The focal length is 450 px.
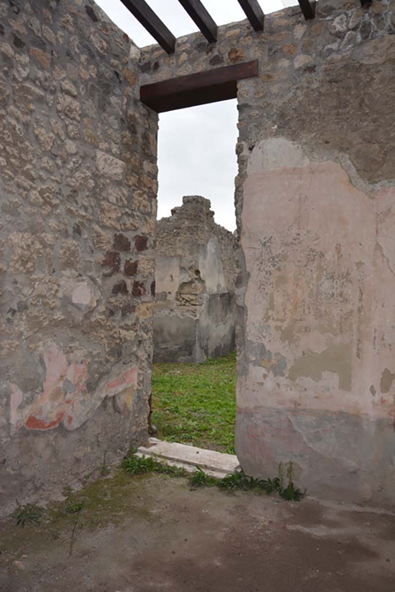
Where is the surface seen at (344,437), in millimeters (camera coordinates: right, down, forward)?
(885, 852, 2717)

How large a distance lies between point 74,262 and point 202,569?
5.97 feet

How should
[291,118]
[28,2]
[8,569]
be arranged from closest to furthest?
[8,569]
[28,2]
[291,118]

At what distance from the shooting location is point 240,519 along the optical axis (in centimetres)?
254

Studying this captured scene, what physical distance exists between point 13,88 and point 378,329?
94.7 inches

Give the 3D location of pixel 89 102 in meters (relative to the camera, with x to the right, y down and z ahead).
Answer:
(-0.69, -1.25, 2.92)

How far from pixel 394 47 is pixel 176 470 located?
299 centimetres

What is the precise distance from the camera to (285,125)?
289 centimetres

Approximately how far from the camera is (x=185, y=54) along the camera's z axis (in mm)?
3199

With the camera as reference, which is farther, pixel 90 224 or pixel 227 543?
pixel 90 224

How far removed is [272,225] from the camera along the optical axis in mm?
2906

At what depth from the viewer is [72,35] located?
9.00 feet

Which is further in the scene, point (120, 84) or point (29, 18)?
point (120, 84)

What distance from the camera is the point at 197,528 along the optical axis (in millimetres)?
2439

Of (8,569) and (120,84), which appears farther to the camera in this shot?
(120,84)

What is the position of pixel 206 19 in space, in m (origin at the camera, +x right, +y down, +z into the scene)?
(0.06, -1.79, 2.93)

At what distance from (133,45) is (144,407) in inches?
107

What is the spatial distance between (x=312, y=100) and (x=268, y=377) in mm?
1766

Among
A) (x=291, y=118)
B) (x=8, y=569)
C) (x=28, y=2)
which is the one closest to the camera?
(x=8, y=569)

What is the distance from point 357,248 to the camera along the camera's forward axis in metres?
2.69

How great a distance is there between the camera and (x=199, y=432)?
4.09m

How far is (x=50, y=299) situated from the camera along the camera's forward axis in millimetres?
2641

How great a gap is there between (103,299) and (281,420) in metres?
1.41
